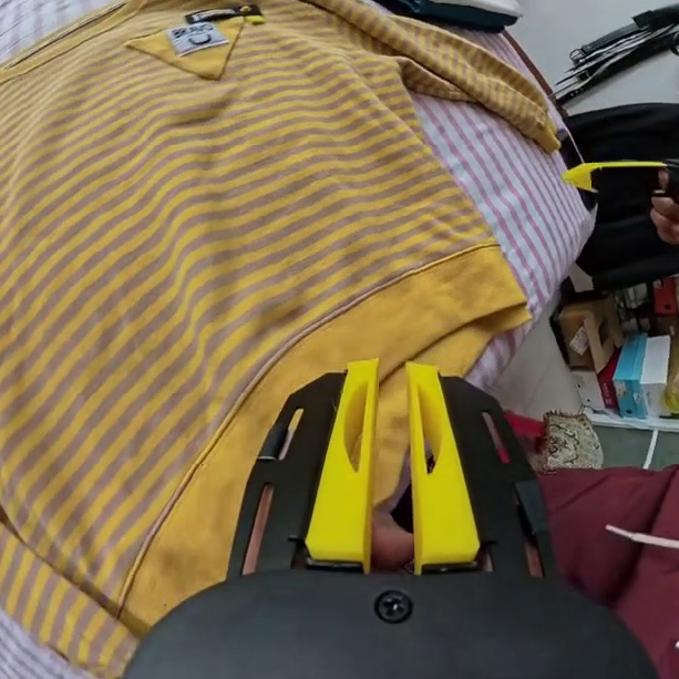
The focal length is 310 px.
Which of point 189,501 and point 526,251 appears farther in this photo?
point 526,251

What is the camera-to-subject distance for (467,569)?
53mm

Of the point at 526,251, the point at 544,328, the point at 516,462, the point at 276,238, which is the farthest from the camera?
the point at 544,328

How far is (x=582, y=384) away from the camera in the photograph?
1.267 meters

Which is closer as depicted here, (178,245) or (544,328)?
(178,245)

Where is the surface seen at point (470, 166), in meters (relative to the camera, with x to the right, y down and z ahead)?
(0.151, -0.213, 0.325)

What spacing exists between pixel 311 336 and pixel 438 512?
17.7cm

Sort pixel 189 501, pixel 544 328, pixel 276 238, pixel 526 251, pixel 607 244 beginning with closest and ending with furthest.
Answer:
1. pixel 189 501
2. pixel 276 238
3. pixel 526 251
4. pixel 607 244
5. pixel 544 328

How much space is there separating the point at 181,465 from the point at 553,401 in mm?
1521

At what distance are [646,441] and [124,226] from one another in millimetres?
1835

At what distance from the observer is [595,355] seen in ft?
3.557

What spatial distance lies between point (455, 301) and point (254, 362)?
17.6 centimetres

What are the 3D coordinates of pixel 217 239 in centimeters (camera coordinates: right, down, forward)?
(-8.9, -7.2, 21.3)

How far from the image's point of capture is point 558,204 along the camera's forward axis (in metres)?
0.404

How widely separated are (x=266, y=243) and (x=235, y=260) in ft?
0.089

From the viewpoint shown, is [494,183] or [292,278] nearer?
[292,278]

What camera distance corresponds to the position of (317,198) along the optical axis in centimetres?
24.6

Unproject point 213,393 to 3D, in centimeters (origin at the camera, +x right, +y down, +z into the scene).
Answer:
(-8.6, 3.5, 20.0)

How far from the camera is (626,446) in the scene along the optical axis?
1011mm

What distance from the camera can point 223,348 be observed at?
0.207 metres

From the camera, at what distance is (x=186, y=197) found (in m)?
0.206

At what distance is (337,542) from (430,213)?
28.0 centimetres

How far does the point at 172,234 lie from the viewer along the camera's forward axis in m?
0.200
